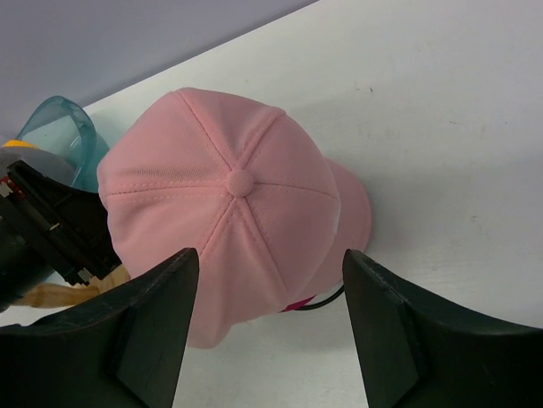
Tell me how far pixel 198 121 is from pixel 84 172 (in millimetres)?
423

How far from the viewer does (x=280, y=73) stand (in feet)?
1.646

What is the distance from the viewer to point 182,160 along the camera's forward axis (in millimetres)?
203

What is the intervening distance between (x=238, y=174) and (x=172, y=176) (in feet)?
0.130

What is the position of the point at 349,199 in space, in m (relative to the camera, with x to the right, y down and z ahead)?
(0.085, -0.004, 0.384)

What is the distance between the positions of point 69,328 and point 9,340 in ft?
0.067

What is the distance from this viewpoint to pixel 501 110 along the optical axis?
0.347 meters

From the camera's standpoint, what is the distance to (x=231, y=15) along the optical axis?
1.738ft

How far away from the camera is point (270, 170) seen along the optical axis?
0.206 meters

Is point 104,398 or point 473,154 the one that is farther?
point 473,154

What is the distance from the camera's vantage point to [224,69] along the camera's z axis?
1.844ft

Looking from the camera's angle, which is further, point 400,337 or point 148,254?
point 148,254

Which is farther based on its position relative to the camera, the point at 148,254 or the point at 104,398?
the point at 148,254

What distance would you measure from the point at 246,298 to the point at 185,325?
3.58 inches

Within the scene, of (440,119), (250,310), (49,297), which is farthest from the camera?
(49,297)

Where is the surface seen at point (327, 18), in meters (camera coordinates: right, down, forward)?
(0.077, -0.257, 0.486)

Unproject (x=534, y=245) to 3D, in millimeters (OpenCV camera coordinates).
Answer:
(230, 36, 305)

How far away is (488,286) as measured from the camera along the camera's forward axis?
12.35 inches

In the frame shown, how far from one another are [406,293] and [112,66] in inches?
27.05

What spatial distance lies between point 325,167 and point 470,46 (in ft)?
0.886

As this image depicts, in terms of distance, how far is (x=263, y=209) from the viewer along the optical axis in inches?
7.97

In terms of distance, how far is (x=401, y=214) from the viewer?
0.368 metres

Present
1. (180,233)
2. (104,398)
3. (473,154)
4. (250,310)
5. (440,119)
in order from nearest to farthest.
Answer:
(104,398), (180,233), (250,310), (473,154), (440,119)
